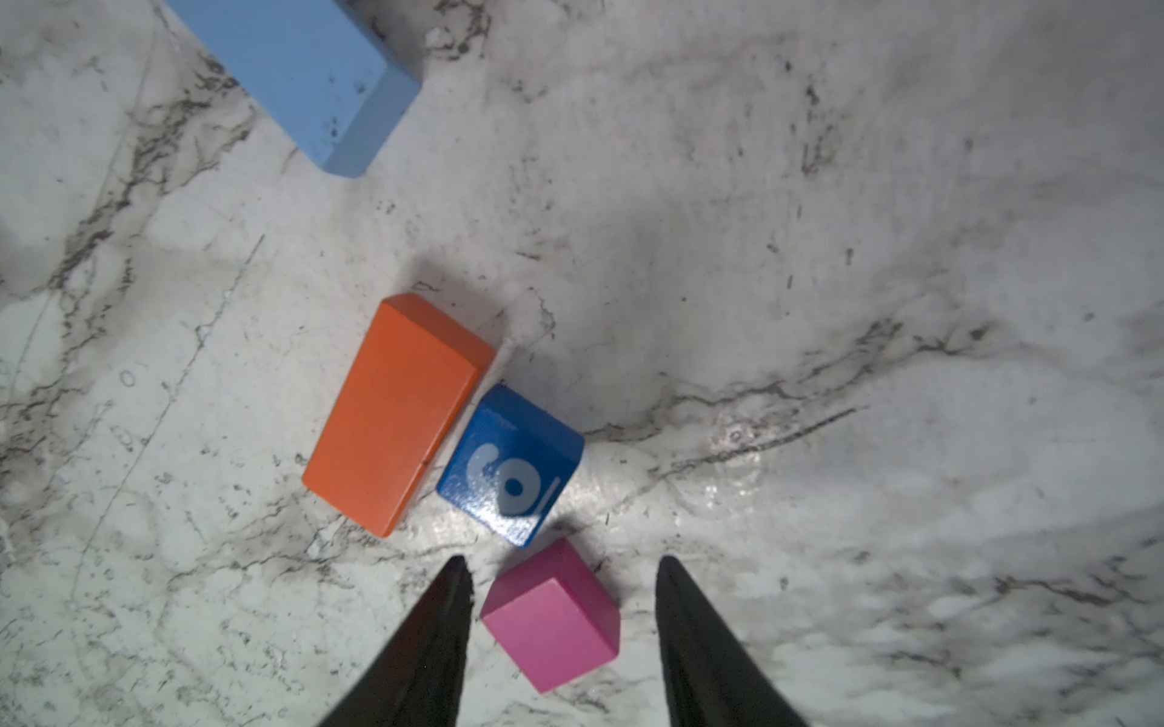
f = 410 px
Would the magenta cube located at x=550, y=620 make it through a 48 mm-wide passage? yes
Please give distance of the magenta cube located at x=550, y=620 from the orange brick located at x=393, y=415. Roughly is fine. Estimated: 70 mm.
